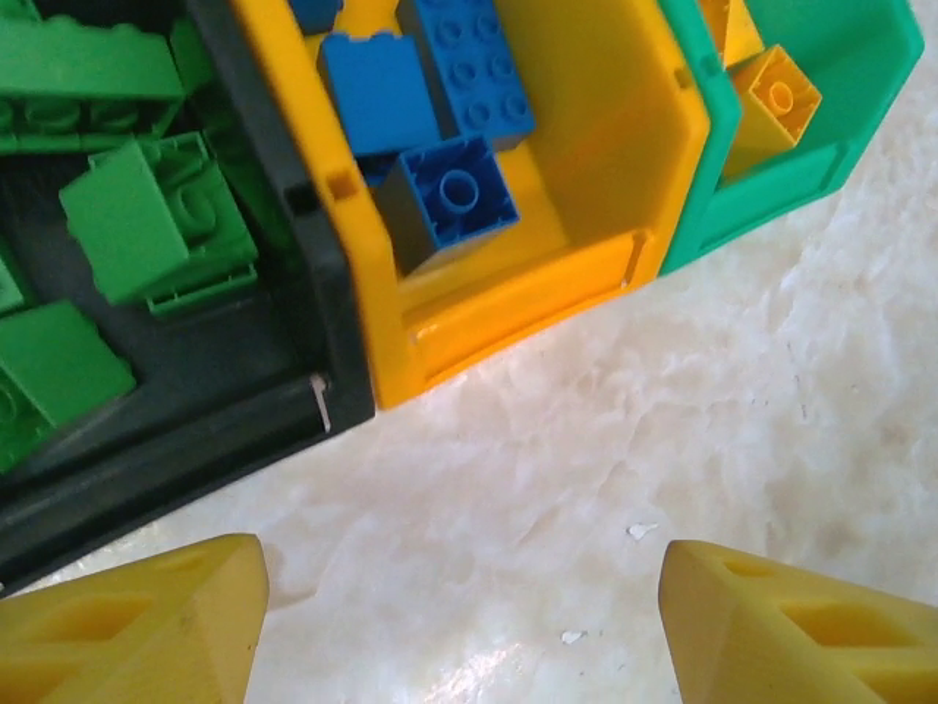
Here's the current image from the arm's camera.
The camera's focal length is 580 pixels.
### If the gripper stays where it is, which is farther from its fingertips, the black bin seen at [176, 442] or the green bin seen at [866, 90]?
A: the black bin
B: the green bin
B: the green bin

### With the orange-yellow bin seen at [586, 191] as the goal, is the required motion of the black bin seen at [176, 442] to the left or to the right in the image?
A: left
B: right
B: right

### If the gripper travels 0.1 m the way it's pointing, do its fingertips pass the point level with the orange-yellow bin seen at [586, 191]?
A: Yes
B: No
B: No

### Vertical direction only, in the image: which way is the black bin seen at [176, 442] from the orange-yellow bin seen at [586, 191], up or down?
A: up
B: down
B: down

